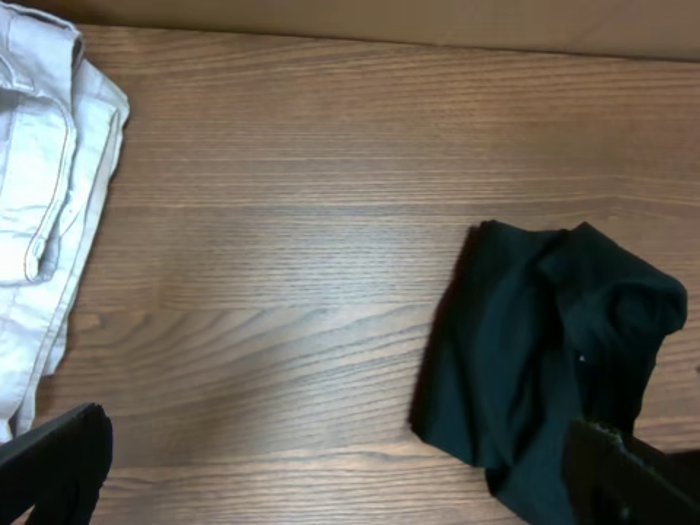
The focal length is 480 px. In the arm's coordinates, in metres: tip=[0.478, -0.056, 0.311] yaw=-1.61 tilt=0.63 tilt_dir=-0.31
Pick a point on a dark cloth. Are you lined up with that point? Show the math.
Dark cloth: pixel (560, 312)
Spot straight below the gripper: (266, 356)
Offset right in the picture ≈ 0.250 m
Offset up in the picture ≈ 0.041 m
Picture right, in the arm's axes = (cos(yaw), sin(yaw)) = (cos(-1.61), sin(-1.61)) = (-0.039, -0.999)
Picture up, in the arm's axes = (-sin(yaw), cos(yaw)) = (0.999, -0.039)
Move = offset right × picture right + offset up × picture up = 0.250 × (-0.039, -0.999) + 0.041 × (0.999, -0.039) = (0.031, -0.251) m
Goal = tip + move = (0.478, -0.056) + (0.031, -0.251) = (0.509, -0.307) m
Length of the move = √(0.031² + (-0.251)²) = 0.253 m
Lined up (within 0.02 m)? 0.253 ≥ 0.02, so no
